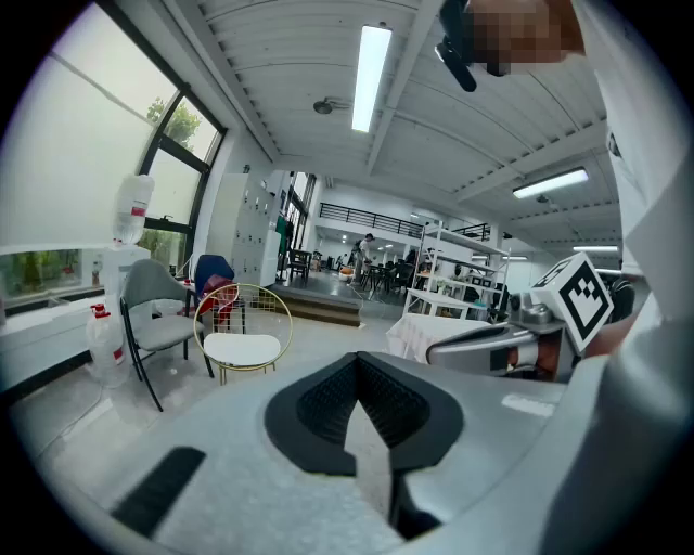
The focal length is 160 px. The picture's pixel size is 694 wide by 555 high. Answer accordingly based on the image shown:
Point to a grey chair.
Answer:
(163,333)

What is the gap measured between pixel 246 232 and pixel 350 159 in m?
2.23

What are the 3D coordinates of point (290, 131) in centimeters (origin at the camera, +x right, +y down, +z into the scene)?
(-95.6, -227.9, 199.8)

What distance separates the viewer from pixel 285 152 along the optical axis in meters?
2.58

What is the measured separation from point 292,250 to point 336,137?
2554 mm

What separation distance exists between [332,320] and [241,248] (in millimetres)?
1653

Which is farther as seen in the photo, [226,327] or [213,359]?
[226,327]

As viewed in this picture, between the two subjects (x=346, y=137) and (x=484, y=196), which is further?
(x=484, y=196)

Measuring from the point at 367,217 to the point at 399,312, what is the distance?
2.92 metres

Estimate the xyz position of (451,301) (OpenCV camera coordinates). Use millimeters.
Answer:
(1278, 330, 1875)

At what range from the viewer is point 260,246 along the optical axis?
7.786 feet

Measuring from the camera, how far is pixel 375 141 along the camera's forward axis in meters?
1.86

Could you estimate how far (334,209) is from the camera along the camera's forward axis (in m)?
4.56

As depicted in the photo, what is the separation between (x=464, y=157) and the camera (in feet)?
5.95

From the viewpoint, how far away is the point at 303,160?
2.71m

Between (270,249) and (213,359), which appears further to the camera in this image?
(270,249)

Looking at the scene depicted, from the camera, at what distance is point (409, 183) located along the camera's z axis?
285.1 cm

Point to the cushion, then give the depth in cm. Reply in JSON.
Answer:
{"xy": [243, 348], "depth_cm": 72.2}

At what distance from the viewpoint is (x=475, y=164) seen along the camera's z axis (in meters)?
1.85
